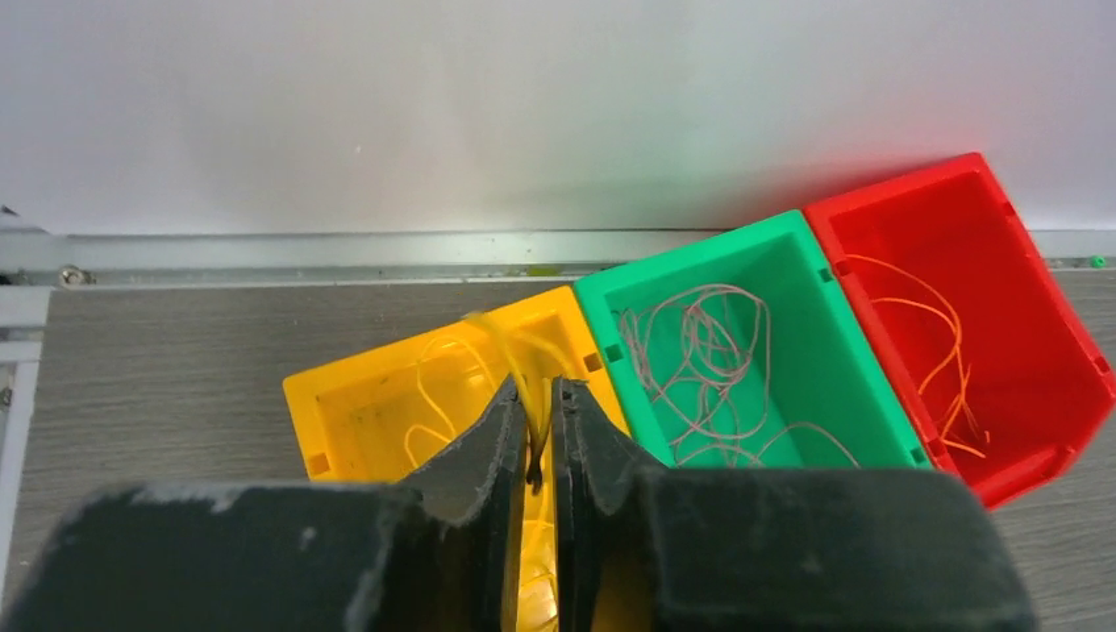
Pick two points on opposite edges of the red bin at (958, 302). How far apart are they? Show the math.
Actual size ≈ 18.4 cm
Opposite edges: (896, 178), (1054, 477)
Size in the image = √((1054 − 896)² + (477 − 178)²) = 338 px
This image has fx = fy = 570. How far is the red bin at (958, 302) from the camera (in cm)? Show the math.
Depth = focal length × actual size / size in the image = 570 × 18.4 / 338 = 31.0 cm
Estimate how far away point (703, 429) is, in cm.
30.5
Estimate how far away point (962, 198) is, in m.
0.306
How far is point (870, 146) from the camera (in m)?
0.283
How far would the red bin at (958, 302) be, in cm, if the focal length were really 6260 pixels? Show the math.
Depth = focal length × actual size / size in the image = 6260 × 18.4 / 338 = 340.8 cm
